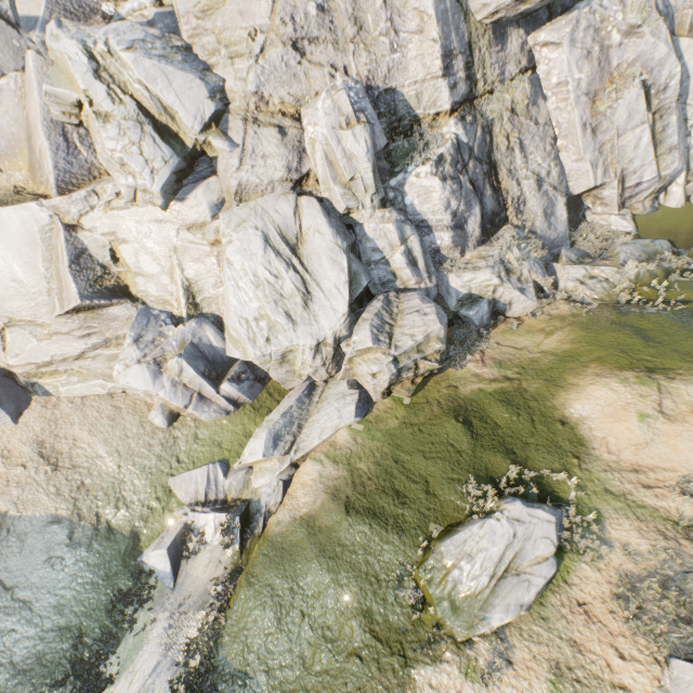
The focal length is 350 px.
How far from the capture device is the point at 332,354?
12.4 metres

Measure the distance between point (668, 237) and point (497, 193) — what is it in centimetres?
778

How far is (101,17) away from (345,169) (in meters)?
10.6

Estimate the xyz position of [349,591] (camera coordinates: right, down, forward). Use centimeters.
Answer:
(7, 632, 893)

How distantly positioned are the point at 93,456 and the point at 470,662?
13.2 m

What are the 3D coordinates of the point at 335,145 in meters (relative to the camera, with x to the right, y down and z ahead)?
(-0.38, -6.65, 11.48)

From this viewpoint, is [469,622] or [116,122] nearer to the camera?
[469,622]

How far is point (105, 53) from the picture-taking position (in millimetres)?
11062

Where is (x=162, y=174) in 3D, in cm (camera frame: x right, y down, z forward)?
(-635, -594, 1199)

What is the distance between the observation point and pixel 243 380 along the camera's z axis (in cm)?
1327

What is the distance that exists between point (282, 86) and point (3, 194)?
10828 mm

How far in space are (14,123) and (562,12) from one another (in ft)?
68.0

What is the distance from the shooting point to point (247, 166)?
40.4 ft

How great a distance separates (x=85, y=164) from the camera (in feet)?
41.4

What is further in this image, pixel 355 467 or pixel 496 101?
pixel 496 101

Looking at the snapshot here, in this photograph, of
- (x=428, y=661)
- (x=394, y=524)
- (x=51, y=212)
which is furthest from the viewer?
(x=51, y=212)

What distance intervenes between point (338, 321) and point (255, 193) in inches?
223

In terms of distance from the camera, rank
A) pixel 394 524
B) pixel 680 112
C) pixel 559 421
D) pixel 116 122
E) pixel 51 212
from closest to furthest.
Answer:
pixel 394 524, pixel 559 421, pixel 116 122, pixel 51 212, pixel 680 112

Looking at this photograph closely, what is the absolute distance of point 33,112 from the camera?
40.4 ft

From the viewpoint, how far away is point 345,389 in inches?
497

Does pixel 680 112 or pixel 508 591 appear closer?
pixel 508 591

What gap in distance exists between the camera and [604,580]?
7.87 metres

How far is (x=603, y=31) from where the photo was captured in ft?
41.5
